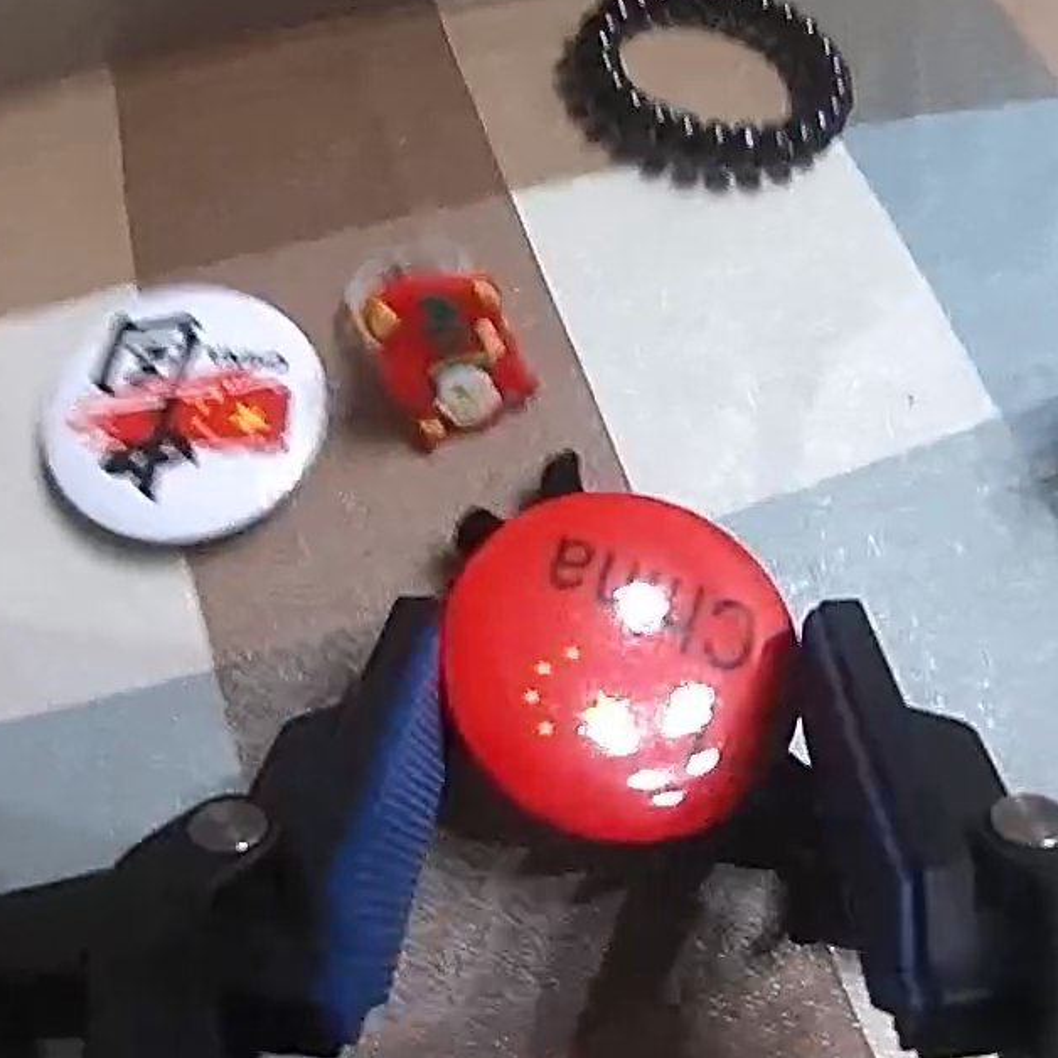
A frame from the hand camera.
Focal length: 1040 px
In the photo, compared with the red round badge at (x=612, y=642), is the small red charm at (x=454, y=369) down or up?
Answer:
Up
Is the small red charm more than 0.3 inches wide?
Answer:
Yes
